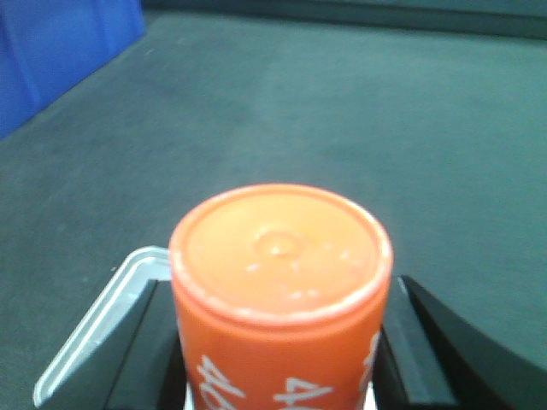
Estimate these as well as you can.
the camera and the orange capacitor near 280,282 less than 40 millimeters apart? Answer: No
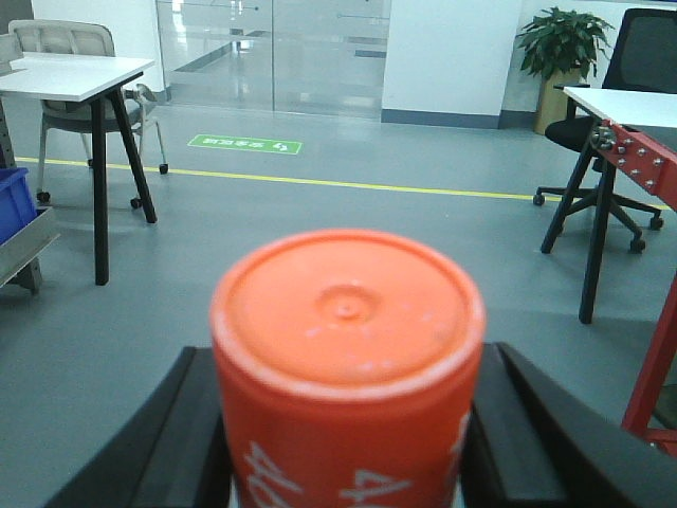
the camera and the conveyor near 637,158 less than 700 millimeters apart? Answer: No
